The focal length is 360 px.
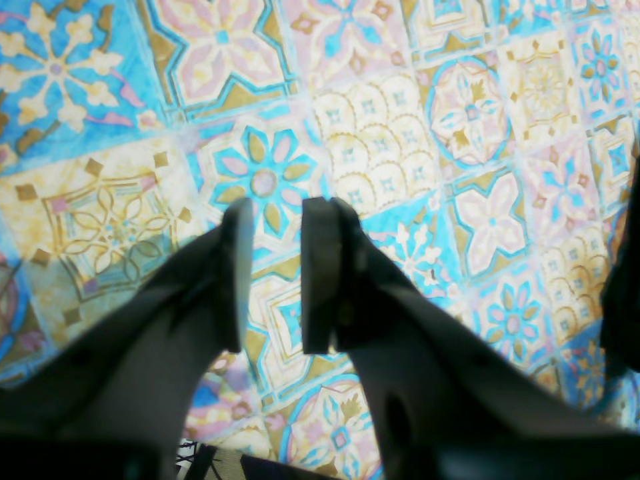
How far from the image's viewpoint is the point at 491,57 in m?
0.305

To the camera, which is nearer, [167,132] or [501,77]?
[167,132]

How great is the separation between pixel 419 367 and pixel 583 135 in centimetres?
38.9

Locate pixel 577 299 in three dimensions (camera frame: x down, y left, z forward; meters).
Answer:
(0.057, -0.243, 0.364)

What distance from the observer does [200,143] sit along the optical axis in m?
0.206

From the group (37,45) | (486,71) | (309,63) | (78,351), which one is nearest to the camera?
(78,351)

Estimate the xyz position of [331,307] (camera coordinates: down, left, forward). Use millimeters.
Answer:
(17, -3, 94)

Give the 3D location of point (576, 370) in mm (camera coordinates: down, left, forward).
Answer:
(125, -243, 364)

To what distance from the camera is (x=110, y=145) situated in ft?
0.609

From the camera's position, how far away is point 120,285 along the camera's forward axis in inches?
7.43

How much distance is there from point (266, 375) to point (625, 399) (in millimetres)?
404

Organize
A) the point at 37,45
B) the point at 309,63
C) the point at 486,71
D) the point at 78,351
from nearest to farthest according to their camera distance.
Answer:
the point at 78,351
the point at 37,45
the point at 309,63
the point at 486,71

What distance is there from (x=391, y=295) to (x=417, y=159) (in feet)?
0.703

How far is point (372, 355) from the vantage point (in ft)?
0.296

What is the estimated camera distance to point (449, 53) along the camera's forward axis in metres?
0.286

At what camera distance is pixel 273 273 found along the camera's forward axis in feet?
0.747

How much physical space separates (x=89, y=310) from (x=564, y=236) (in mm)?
389

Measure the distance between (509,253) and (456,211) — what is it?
0.226 ft

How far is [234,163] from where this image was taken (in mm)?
215

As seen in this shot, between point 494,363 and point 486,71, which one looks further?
point 486,71

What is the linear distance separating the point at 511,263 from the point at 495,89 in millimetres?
145

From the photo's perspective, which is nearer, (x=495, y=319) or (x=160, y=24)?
(x=160, y=24)

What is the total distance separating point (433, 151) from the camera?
0.282m
